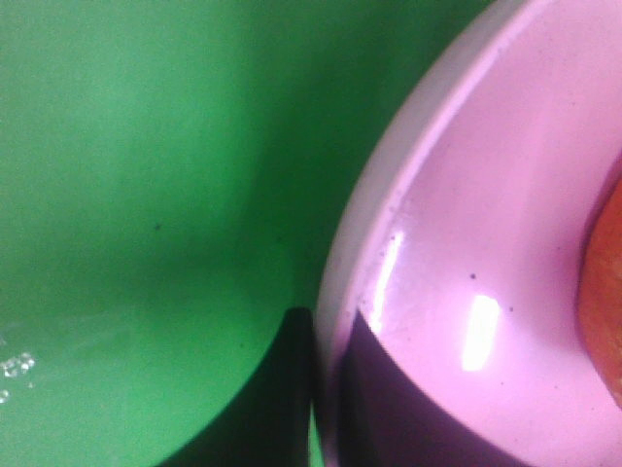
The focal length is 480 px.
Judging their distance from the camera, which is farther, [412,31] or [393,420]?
[412,31]

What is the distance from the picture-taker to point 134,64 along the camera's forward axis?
4.06 inches

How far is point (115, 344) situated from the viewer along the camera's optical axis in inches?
4.87

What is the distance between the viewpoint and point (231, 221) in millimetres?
122

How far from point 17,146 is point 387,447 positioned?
92mm

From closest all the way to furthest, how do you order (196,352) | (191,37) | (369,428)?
(369,428)
(191,37)
(196,352)

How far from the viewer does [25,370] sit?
0.389 ft

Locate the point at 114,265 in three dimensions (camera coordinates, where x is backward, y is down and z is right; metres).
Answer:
(-0.117, 0.012, -0.047)

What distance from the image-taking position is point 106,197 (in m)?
0.11

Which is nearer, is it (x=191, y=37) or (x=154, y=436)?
(x=191, y=37)

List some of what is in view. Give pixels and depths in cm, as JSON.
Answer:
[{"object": "pink plate", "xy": [457, 243], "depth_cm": 13.2}]

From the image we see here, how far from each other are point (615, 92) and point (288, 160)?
0.289 ft

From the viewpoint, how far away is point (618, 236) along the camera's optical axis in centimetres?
13.7

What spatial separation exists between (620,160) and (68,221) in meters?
0.15

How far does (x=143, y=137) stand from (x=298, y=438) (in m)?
0.07

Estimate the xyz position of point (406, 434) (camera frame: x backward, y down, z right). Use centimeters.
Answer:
(-6.9, 3.1, 1.3)

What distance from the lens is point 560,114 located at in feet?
0.42

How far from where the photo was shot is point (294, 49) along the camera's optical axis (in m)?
0.11
